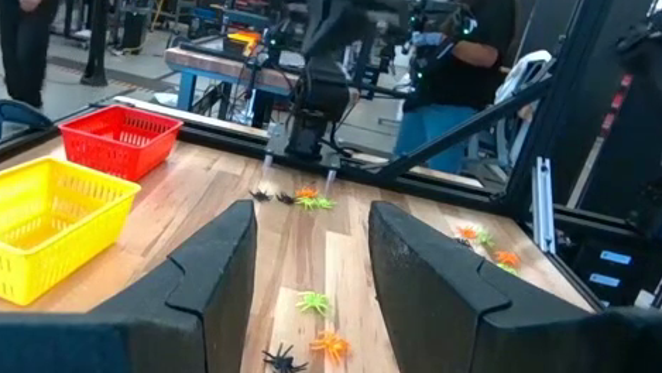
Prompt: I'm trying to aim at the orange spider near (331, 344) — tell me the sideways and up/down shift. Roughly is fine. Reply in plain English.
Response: Shift 35 mm right and 226 mm down.

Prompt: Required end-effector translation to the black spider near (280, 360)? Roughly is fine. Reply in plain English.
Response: Go 7 mm left, 217 mm down and 173 mm forward.

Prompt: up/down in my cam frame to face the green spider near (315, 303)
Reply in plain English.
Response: It's down.

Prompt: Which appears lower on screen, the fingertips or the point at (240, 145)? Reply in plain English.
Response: The fingertips are lower in the photo.

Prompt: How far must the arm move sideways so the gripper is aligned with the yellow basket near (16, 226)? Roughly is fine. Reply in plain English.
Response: 255 mm left to line up with the yellow basket near (16, 226).

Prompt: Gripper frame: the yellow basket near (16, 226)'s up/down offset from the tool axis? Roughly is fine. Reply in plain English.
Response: Shift 163 mm down to line up.

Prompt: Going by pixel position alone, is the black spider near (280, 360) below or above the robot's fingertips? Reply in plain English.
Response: In the shot, the black spider near (280, 360) is below the robot's fingertips.

